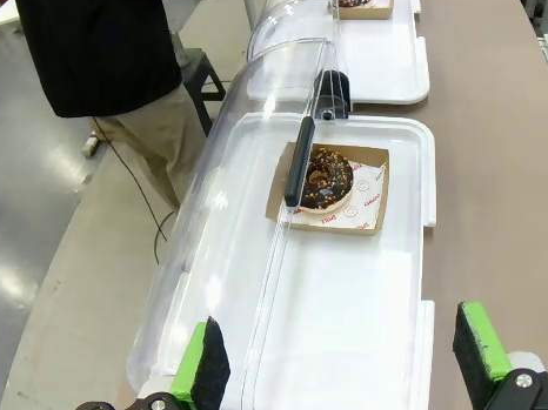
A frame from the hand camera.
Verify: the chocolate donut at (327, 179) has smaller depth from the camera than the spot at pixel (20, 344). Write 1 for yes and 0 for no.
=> 1
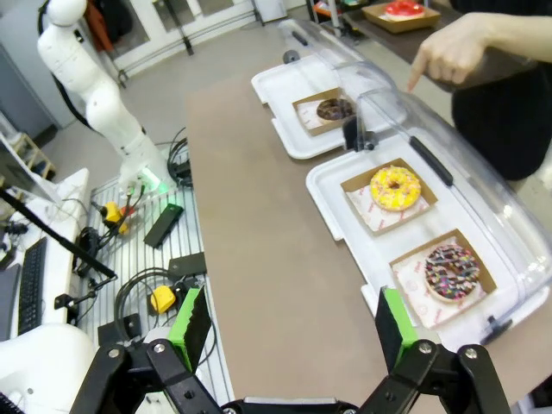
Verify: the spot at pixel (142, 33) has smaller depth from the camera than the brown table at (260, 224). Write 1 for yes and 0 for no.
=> 0
